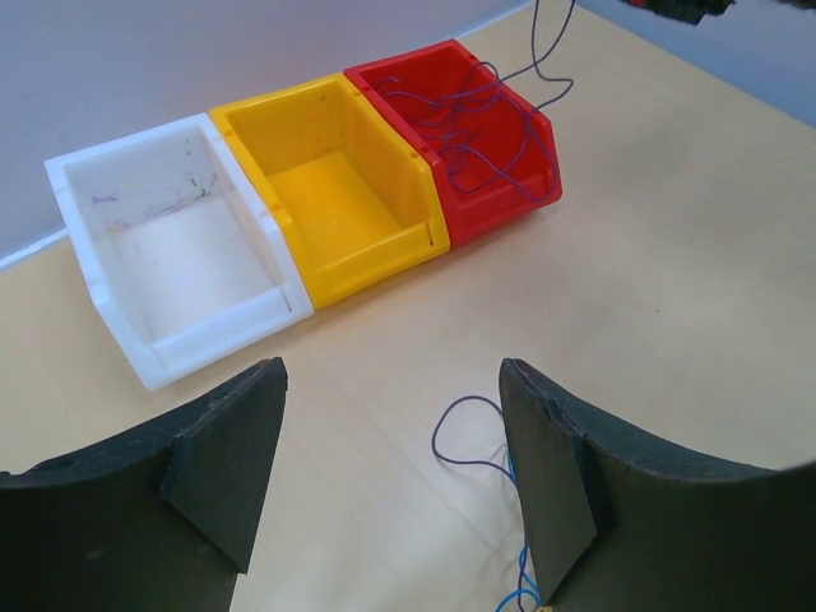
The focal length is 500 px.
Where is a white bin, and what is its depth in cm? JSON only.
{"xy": [191, 273], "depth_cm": 40.0}
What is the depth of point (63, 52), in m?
0.336
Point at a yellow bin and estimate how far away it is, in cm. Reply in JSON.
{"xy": [347, 190], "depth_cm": 45.9}
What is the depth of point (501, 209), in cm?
41.0
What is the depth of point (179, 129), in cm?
38.3
